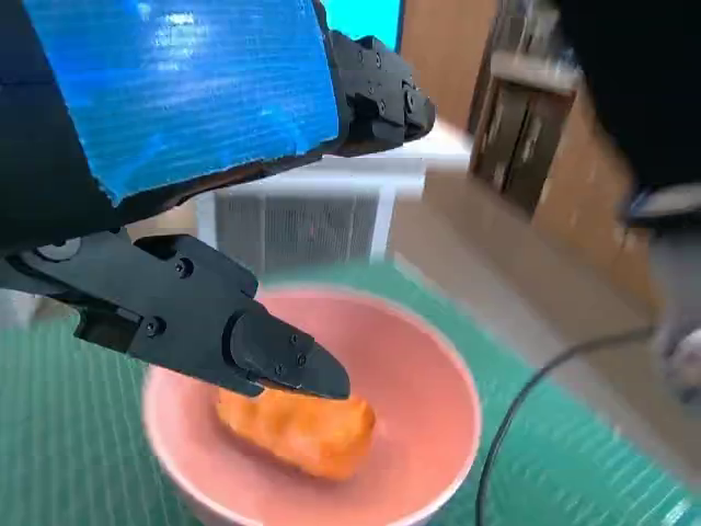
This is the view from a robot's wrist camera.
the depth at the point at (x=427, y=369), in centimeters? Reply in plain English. In this image, the depth of the point at (x=427, y=369) is roughly 30.3 cm.
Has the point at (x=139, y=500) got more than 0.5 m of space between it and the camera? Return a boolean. false
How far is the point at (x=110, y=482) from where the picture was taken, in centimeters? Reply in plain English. The point at (x=110, y=482) is at a depth of 28.3 cm.
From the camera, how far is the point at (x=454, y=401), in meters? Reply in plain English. The point at (x=454, y=401) sits 0.274 m from the camera.
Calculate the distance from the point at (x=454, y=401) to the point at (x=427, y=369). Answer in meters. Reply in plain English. The Euclidean distance from the point at (x=454, y=401) to the point at (x=427, y=369) measures 0.034 m.
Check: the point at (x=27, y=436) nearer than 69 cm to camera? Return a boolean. true
